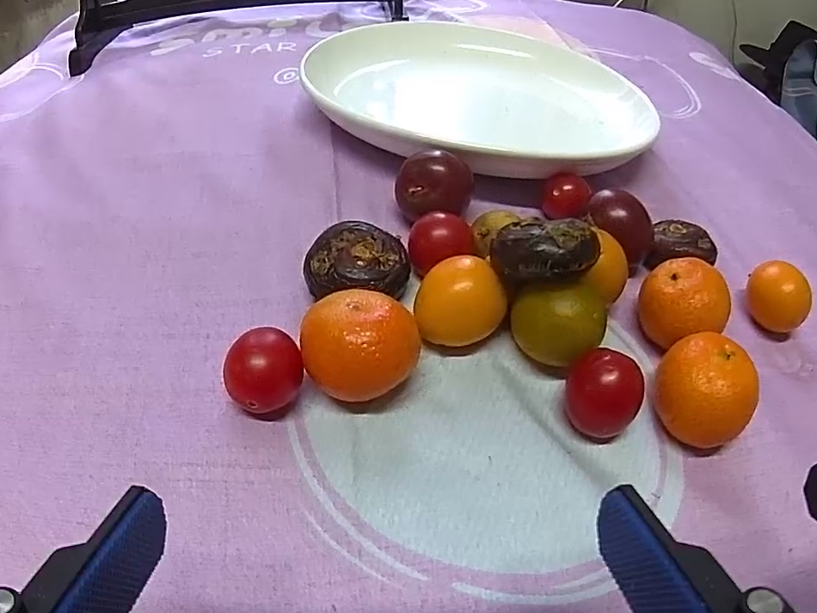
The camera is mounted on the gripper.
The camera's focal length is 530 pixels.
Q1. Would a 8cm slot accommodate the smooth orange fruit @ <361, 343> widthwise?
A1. Yes

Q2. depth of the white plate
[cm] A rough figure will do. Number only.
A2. 36

